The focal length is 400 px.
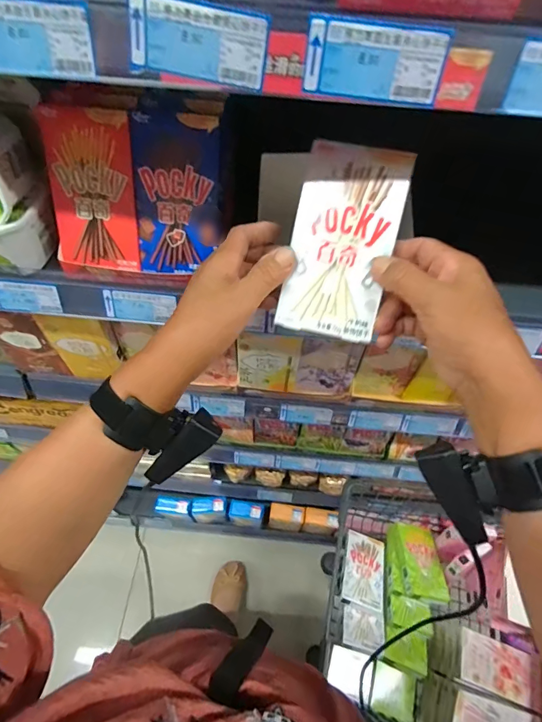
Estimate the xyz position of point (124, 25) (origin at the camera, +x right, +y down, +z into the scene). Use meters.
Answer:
(-0.088, -0.202, 0.243)

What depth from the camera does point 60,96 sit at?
0.38 m

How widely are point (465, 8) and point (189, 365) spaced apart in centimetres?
28.4

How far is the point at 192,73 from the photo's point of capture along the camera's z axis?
10.01 inches

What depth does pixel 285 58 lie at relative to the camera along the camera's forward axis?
0.25 meters

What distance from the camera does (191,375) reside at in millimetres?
322

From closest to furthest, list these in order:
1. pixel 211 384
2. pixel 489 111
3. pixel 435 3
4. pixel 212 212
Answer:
pixel 435 3, pixel 489 111, pixel 212 212, pixel 211 384

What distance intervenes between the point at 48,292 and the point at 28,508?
0.25 metres

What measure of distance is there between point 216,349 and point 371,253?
14.8 cm

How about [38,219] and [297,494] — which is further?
[297,494]

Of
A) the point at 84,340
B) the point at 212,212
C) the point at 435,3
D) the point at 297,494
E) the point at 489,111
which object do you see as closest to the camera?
the point at 435,3

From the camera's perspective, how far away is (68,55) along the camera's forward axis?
0.25 meters

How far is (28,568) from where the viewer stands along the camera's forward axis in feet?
0.99

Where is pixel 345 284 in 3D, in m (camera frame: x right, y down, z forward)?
(0.062, -0.063, 0.333)

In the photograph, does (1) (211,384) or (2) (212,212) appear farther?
(1) (211,384)

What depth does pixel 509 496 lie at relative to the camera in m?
0.27

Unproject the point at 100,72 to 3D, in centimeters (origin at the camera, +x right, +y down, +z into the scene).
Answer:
(-10.9, -18.5, 25.8)

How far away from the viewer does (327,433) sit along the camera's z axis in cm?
75.3

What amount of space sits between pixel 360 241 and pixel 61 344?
429 mm

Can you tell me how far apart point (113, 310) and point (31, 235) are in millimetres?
108

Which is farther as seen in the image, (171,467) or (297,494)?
(297,494)

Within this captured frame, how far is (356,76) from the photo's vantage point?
0.25 m

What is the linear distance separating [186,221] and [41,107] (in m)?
0.16
